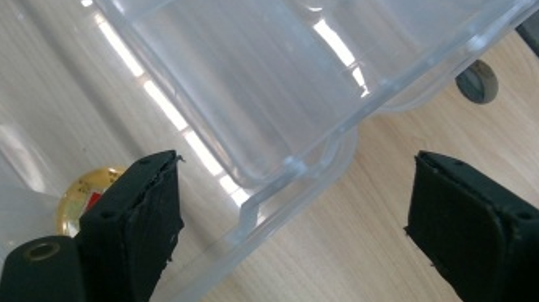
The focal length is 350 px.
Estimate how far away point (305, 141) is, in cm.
29.8
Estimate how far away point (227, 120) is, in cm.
28.8
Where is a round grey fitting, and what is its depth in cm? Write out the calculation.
Location: (478, 81)
Edge pixels: (466, 68), (491, 100)
Size in pixels = √((491 − 466)² + (100 − 68)²) = 41 px
Physical size ≈ 4.0 cm
Distance from the camera = focal length × physical size / size in pixels = 350 × 4.0 / 41 = 34.1 cm
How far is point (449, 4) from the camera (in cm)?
36.4
